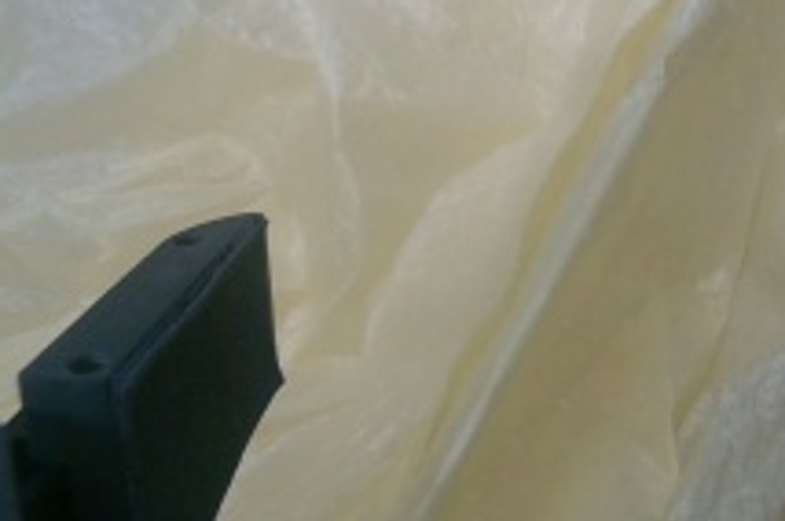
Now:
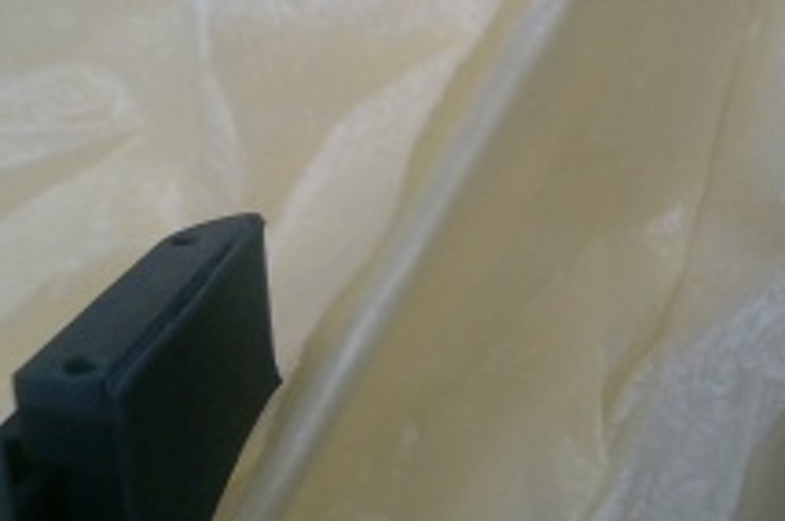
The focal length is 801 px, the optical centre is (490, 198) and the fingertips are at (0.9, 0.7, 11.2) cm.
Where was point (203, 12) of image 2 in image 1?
[334, 97]
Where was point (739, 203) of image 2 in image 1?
[772, 268]
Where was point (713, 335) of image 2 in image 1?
[758, 374]
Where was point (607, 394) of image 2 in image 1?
[675, 417]
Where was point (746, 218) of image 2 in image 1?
[778, 281]
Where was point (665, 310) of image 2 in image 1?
[715, 352]
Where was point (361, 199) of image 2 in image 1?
[459, 256]
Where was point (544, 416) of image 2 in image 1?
[625, 433]
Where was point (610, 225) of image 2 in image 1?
[668, 284]
